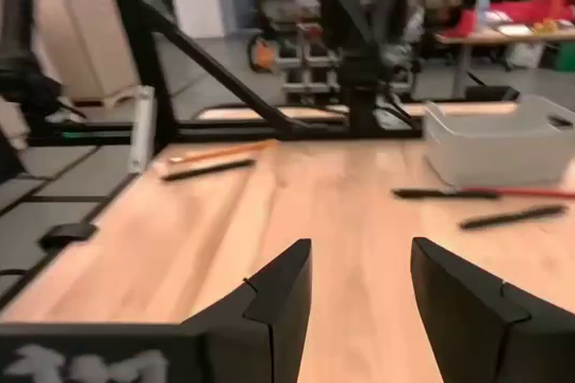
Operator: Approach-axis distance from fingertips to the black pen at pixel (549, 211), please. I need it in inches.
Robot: Around 11.4in
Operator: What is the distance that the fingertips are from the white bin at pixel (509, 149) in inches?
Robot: Around 16.1in
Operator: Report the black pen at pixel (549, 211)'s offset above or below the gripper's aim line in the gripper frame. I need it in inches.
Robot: 4.4in down
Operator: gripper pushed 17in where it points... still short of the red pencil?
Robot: No
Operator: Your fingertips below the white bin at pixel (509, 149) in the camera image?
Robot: Yes
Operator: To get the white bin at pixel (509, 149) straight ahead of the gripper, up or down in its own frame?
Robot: Down
